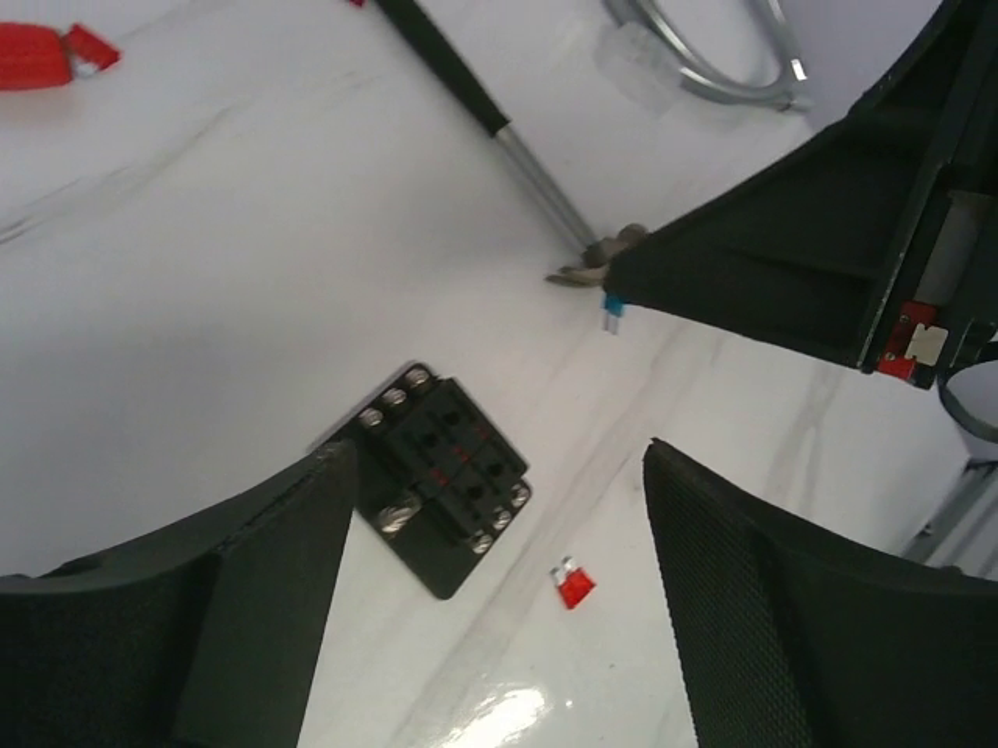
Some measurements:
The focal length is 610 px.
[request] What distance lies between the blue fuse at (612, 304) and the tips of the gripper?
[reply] 0.085 m
